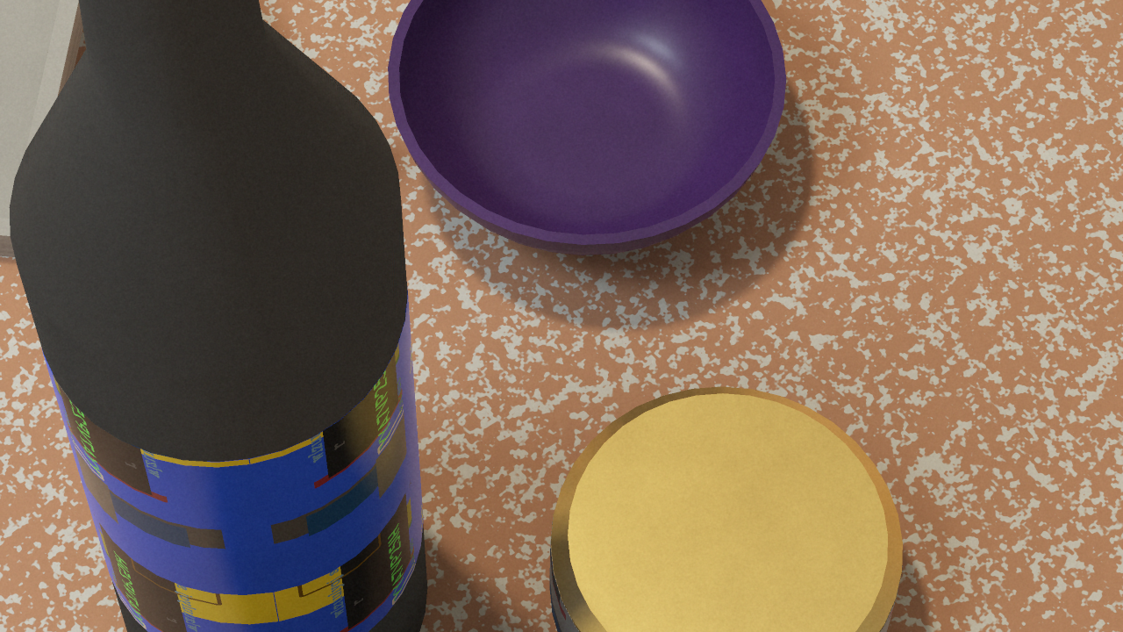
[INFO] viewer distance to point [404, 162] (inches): 31.1
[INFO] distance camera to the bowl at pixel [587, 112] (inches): 31.2
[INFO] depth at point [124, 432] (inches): 22.7
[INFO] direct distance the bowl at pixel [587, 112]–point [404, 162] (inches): 2.0
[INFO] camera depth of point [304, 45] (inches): 31.8
